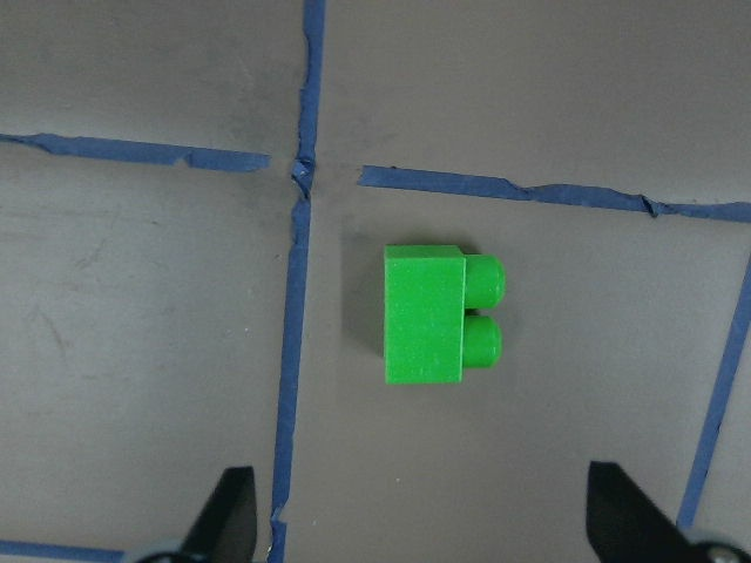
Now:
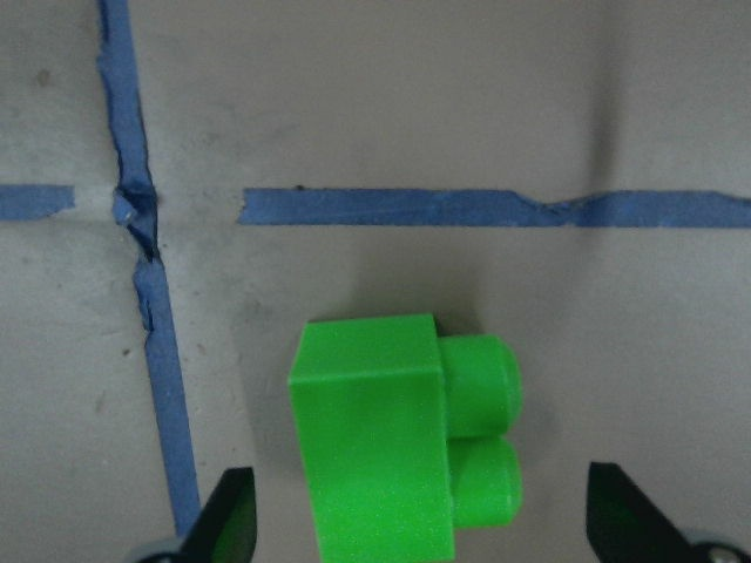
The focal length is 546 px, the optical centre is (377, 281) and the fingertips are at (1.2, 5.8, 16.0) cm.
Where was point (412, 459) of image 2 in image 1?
[444, 313]
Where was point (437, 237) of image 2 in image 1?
[463, 201]
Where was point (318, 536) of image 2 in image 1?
[387, 359]
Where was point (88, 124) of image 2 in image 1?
[287, 123]
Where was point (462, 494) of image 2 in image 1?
[468, 346]
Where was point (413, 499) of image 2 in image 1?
[442, 339]
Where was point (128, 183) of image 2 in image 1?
[302, 156]
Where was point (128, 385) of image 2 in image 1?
[273, 277]
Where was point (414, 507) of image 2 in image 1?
[443, 345]
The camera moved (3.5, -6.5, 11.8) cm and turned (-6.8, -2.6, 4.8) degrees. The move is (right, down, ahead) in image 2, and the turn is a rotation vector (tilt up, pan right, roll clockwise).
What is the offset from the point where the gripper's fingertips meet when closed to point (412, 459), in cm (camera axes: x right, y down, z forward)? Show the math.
In image 1: (444, 313)
Lens distortion: small
With the camera's turn undone = (444, 313) rotated by (6.8, 2.6, -4.8) degrees = (469, 241)
Parallax in y = 241 - 459 = -218 px
Pixels from centre = 241 - 281 = -40 px
Depth = (focal length × move down - pixels from centre × move ahead) / parallax = (546 × (-6.5) - (-40) × 11.8) / (-218) = (-3549 - (-472)) / (-218) = -3077 / (-218) = 14.1 cm
Right of the camera = (x - centre x) × depth / focal length = (412 - 377) × 14.1 / 546 = 0.9 cm
Down from the camera = (y - centre y) × depth / focal length = (459 - 281) × 14.1 / 546 = 4.6 cm
From the fingertips = (right, down, depth) - fingertips = (0.9, 4.6, 14.1) - (1.2, 5.8, 16.0) = (-0.3, -1.2, -1.9) cm
Is that point where the fingertips would close? maybe
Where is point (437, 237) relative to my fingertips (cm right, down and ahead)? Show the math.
In image 1: (463, 201)
Lens distortion: small
With the camera's turn undone = (463, 201) rotated by (6.8, 2.6, -4.8) degrees = (481, 124)
Parallax in y = 124 - 237 = -113 px
Pixels from centre = 124 - 281 = -157 px
Depth = (focal length × move down - pixels from centre × move ahead) / parallax = (546 × (-6.5) - (-157) × 11.8) / (-113) = (-3549 - (-1852.6)) / (-113) = -1696.4 / (-113) = 15.0 cm
Right of the camera = (x - centre x) × depth / focal length = (437 - 377) × 15.0 / 546 = 1.6 cm
Down from the camera = (y - centre y) × depth / focal length = (237 - 281) × 15.0 / 546 = -1.2 cm
From the fingertips = (right, down, depth) - fingertips = (1.6, -1.2, 15.0) - (1.2, 5.8, 16.0) = (0.4, -7.0, -1.0) cm
Is that point where the fingertips would close? no
